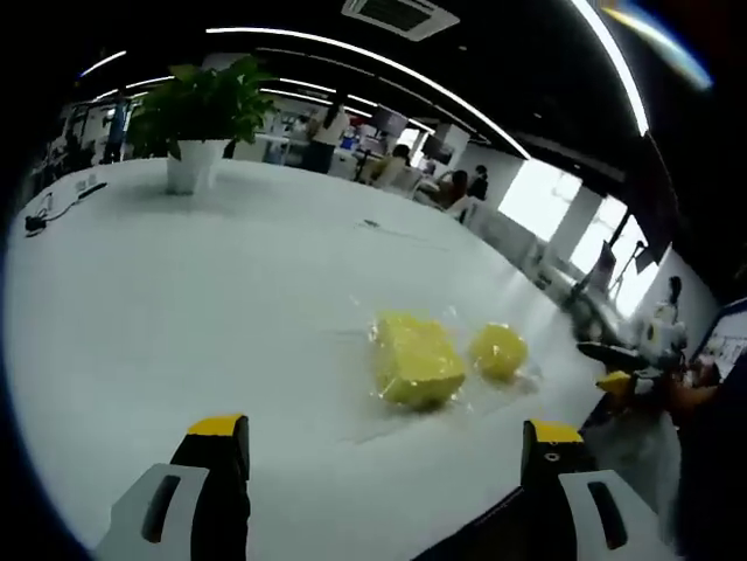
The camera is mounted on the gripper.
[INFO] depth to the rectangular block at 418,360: 21 centimetres
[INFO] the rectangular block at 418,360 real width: 8 centimetres
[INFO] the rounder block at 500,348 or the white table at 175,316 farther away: The rounder block
